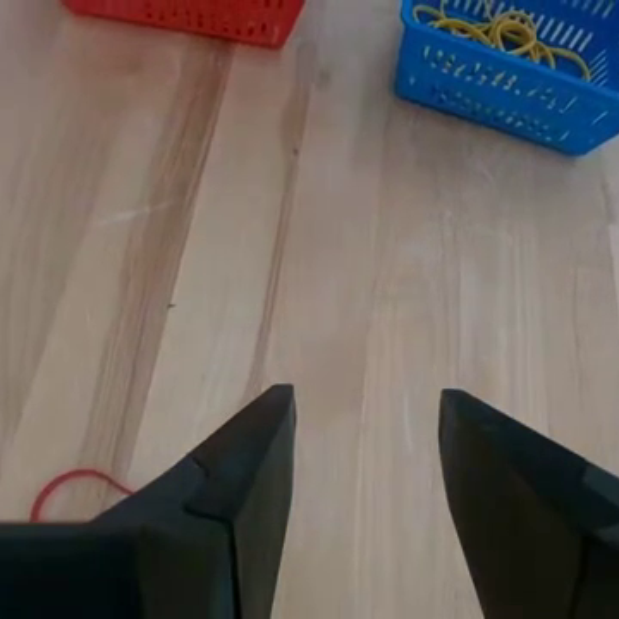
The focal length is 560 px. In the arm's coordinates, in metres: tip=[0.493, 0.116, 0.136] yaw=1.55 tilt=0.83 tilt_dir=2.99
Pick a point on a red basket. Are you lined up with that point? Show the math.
Red basket: at (257, 26)
Going straight down, the gripper lands at: (295, 505)
Error right in the image ≈ -0.032 m
Error up in the image ≈ 0.249 m
Image right, in the arm's axes = (cos(yaw), sin(yaw)) = (cos(1.55), sin(1.55)) = (0.021, 1.000)
Image up, in the arm's axes = (-sin(yaw), cos(yaw)) = (-1.000, 0.021)
Move = error right × image right + error up × image up = -0.032 × (0.021, 1.000) + 0.249 × (-1.000, 0.021) = (-0.250, -0.027) m
Target = tip + move = (0.493, 0.116) + (-0.250, -0.027) = (0.243, 0.089) m
Length of the move = √((-0.250)² + (-0.027)²) = 0.251 m
Lined up (within 0.02 m)? 0.251 ≥ 0.02, so no
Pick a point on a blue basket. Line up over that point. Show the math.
Blue basket: at (463, 78)
Going straight down, the gripper lands at: (295, 505)
Error right in the image ≈ 0.081 m
Error up in the image ≈ 0.219 m
Image right, in the arm's axes = (cos(yaw), sin(yaw)) = (cos(1.55), sin(1.55)) = (0.021, 1.000)
Image up, in the arm's axes = (-sin(yaw), cos(yaw)) = (-1.000, 0.021)
Move = error right × image right + error up × image up = 0.081 × (0.021, 1.000) + 0.219 × (-1.000, 0.021) = (-0.217, 0.086) m
Target = tip + move = (0.493, 0.116) + (-0.217, 0.086) = (0.276, 0.202) m
Length of the move = √((-0.217)² + 0.086²) = 0.233 m
Lined up before the move (within 0.02 m)? 0.233 ≥ 0.02, so no
